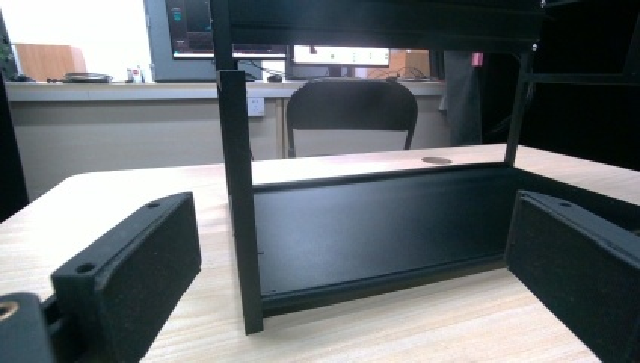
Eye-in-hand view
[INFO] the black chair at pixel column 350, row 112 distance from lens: 1.18 m.
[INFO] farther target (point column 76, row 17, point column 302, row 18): Point column 76, row 17.
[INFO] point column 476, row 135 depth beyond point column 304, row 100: 0.32 m.
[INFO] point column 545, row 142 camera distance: 1.36 m.
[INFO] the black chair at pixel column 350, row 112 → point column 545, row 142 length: 0.85 m.
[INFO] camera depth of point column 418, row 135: 1.94 m.
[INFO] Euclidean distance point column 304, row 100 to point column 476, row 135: 0.84 m.
